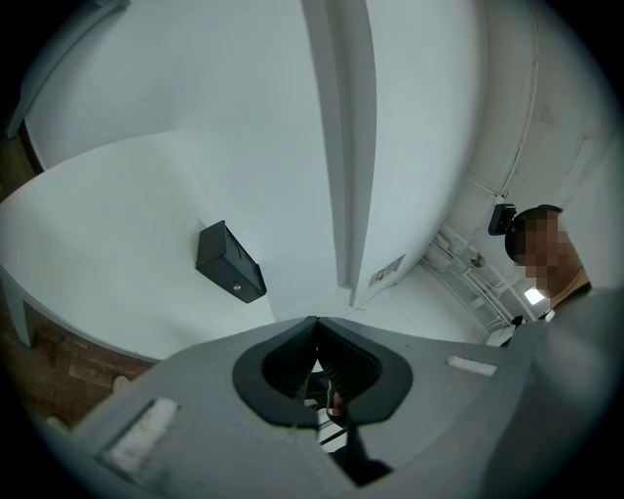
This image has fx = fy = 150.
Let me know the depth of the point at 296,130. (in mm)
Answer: 468 millimetres.
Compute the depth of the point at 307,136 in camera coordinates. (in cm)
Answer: 50.2 centimetres.
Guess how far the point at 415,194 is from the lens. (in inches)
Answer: 32.8 inches.
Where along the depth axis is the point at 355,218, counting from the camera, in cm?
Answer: 88.8 centimetres.
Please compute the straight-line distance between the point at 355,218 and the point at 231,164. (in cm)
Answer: 72.1 centimetres.
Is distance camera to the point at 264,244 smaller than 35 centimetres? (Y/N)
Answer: N.
